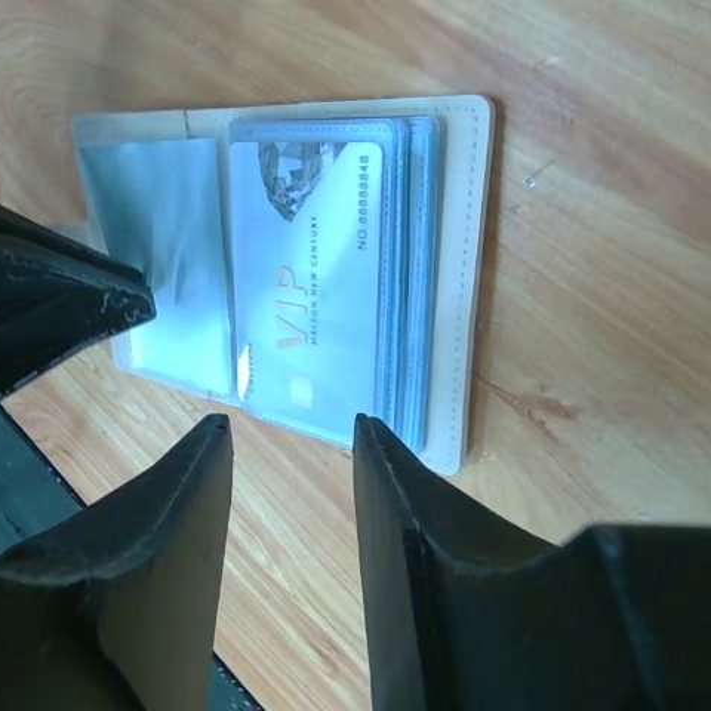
Q: How far does the card holder at (x=448, y=122) lie from the point of view of this shot (cm)?
A: 16.3 cm
Q: How long is the silvery grey card at (x=304, y=181), measured along its longest visible side (cm)?
A: 9.0 cm
Q: How far apart, point to point, are the silvery grey card at (x=304, y=181) and the card holder at (x=448, y=122) (cm)?
A: 4.2 cm
Q: If I'm looking through this camera, how far away is the silvery grey card at (x=304, y=181) (cm)?
A: 17.9 cm
